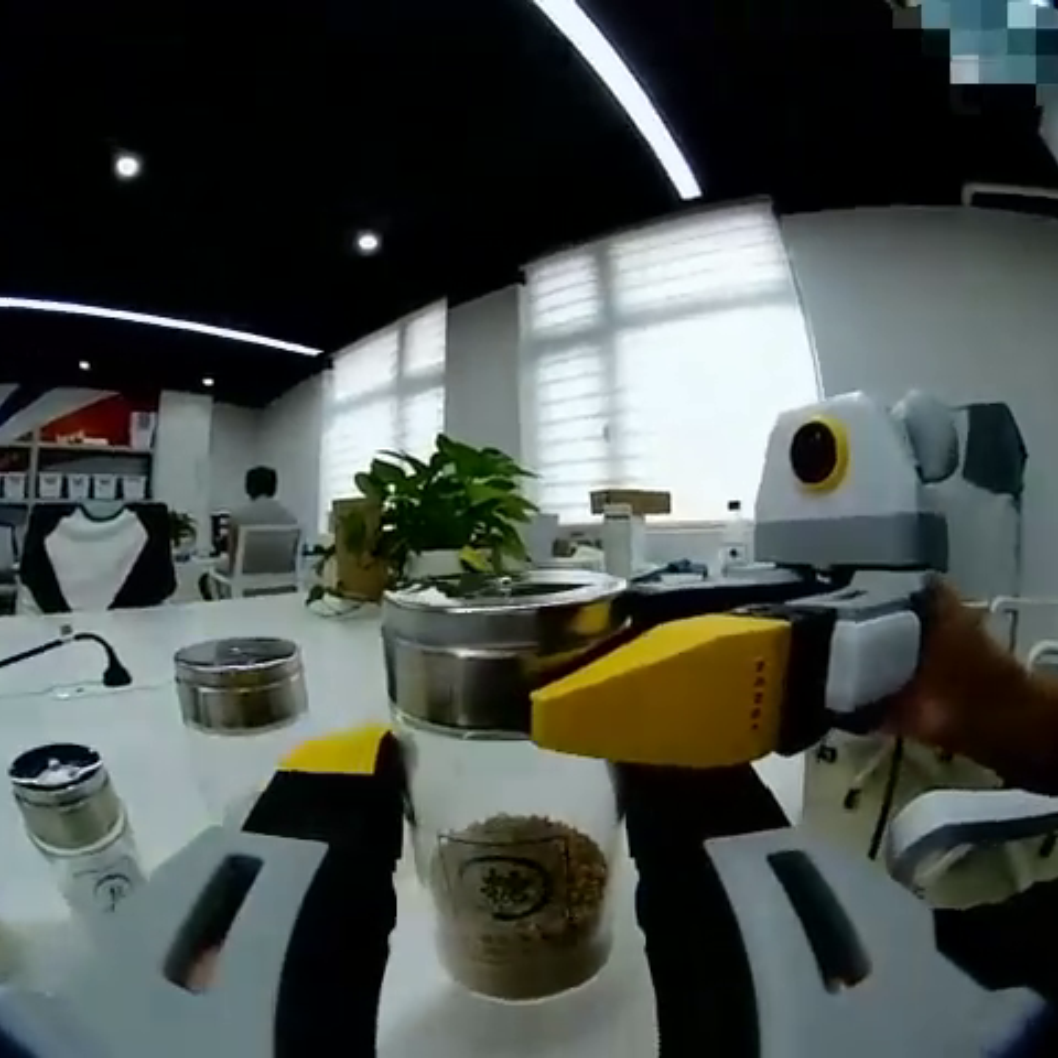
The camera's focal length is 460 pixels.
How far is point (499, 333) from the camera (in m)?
2.85
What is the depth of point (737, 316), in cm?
200.8
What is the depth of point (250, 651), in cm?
15.4
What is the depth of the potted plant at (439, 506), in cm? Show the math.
Actual size ≈ 37.0 cm
Edges: (337, 524), (520, 493)
Size in pixels = √((520 - 337)² + (524 - 493)²) = 186 px
Distance = focal length × actual size / size in pixels = 460 × 37.0 / 186 = 91.5 cm
